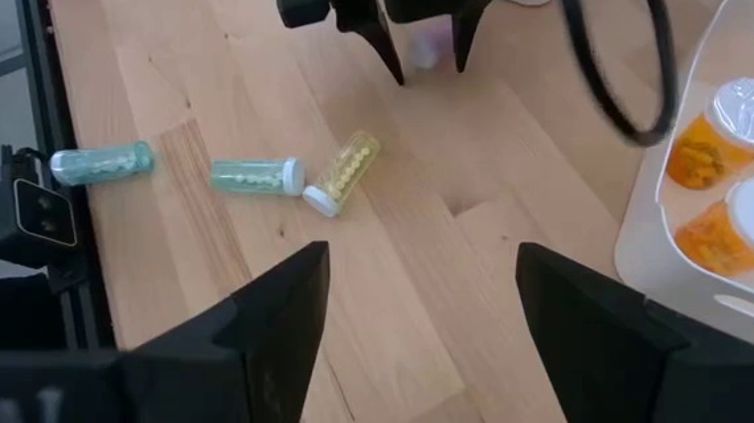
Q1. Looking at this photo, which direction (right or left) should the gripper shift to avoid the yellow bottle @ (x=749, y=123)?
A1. left

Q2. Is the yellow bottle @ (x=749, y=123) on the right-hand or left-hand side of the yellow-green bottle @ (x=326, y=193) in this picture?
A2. right

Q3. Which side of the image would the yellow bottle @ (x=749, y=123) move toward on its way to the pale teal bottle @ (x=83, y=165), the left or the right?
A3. left

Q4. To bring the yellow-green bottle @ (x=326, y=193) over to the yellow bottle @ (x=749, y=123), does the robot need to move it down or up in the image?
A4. up

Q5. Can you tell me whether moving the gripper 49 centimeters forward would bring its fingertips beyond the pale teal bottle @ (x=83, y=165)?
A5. yes

